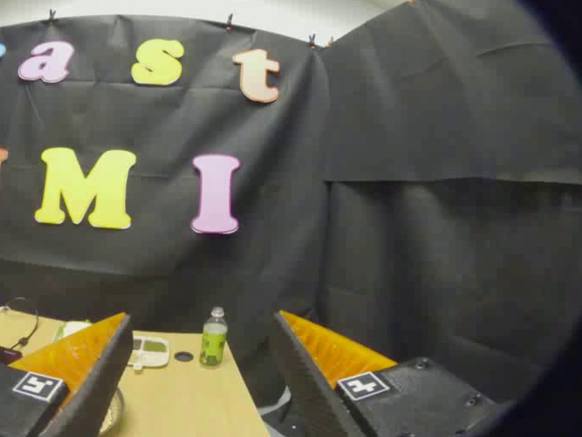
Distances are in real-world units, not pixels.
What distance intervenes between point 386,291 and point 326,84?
0.95 meters

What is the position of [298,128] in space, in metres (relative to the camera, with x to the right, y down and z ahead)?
(0.049, -0.396, 1.047)

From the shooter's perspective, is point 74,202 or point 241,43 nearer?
point 74,202

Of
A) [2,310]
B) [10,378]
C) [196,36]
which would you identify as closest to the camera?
[10,378]

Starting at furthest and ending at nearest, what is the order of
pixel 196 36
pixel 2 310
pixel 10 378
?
pixel 196 36, pixel 2 310, pixel 10 378

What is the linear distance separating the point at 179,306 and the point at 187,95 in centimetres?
89.0

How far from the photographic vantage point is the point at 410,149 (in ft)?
2.57

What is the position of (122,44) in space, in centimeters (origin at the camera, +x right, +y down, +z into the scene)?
(-58.3, -79.5, 72.7)

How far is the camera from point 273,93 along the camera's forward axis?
1.00 m

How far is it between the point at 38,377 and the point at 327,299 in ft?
3.42

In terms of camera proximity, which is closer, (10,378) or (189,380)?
(10,378)

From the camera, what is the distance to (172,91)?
841mm

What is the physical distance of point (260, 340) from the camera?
3.311 ft

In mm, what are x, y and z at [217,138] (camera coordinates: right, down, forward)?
(-250, -325, 925)

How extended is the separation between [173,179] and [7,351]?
31.85 inches

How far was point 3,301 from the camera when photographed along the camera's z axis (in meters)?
0.52

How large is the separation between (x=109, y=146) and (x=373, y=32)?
1.15m

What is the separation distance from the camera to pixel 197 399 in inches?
18.61

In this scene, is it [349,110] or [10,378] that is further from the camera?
[349,110]

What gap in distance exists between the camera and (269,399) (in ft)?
3.43

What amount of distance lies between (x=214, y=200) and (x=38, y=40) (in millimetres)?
1138

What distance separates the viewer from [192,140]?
0.88 metres

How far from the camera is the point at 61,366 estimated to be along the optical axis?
0.06 metres
